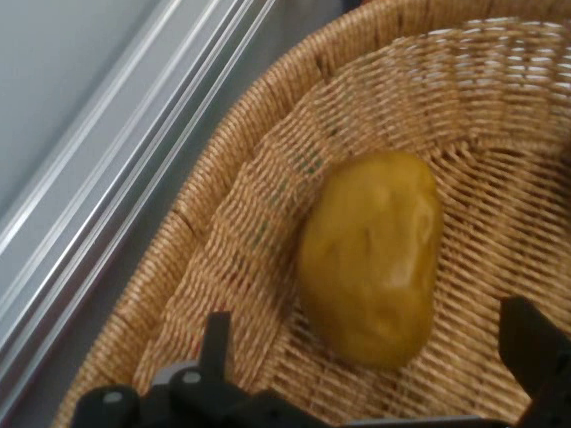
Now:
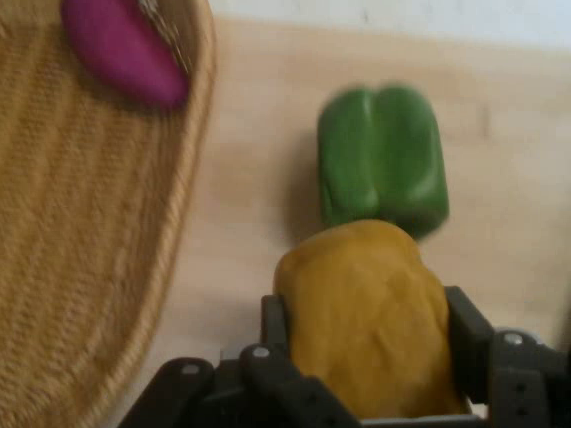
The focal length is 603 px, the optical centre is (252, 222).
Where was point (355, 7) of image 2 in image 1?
out of view
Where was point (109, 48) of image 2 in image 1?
out of view
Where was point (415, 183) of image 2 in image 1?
out of view
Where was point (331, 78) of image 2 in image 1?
out of view
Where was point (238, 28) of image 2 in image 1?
out of view
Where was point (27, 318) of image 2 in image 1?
out of view
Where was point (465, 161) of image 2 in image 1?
out of view
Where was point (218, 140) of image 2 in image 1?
out of view
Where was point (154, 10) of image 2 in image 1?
out of view
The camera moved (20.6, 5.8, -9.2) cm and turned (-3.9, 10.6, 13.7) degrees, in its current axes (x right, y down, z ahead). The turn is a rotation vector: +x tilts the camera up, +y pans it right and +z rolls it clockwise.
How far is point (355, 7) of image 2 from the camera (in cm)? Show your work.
In image 1: out of view, so can't triangulate
Depth by eye ≈ 38.9 cm
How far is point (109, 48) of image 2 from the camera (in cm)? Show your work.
In image 1: out of view, so can't triangulate
Depth by eye ≈ 35.3 cm
